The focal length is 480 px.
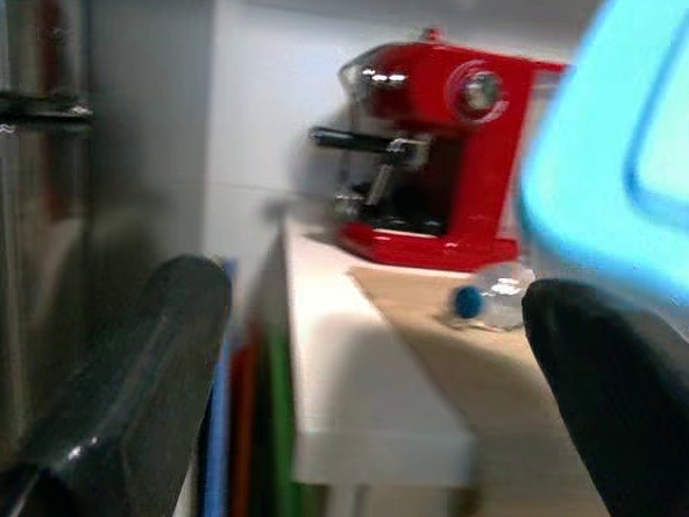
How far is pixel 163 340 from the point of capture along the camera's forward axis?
0.220 feet

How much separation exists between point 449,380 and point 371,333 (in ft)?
0.271

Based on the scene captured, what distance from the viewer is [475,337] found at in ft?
1.335

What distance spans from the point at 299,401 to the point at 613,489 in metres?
0.219

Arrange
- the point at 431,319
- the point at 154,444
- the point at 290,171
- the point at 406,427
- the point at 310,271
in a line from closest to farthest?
the point at 154,444 → the point at 406,427 → the point at 431,319 → the point at 310,271 → the point at 290,171

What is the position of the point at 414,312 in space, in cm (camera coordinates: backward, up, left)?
(-44.7, -5.1, -6.7)

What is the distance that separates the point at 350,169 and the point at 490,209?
273 mm

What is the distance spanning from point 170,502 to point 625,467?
6.8cm

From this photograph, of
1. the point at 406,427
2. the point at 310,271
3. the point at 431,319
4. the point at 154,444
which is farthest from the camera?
the point at 310,271

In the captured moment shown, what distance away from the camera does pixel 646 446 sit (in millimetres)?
67

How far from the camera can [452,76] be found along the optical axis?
1.788 ft

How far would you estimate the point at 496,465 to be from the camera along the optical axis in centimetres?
26.6

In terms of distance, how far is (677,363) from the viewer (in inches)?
2.54

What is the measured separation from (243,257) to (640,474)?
2.576ft

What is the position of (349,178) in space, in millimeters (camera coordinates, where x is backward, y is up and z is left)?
(-799, 135, -10)

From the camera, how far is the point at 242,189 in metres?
0.788

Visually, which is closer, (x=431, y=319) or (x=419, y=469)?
(x=419, y=469)

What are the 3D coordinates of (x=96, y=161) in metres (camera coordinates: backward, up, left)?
(-0.258, 0.054, 0.138)

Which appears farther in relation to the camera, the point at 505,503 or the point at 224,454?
the point at 224,454

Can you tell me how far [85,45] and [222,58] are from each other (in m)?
0.531

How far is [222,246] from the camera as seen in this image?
0.810 meters

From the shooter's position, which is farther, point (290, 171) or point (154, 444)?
point (290, 171)

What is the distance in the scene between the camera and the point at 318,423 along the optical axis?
0.850 ft
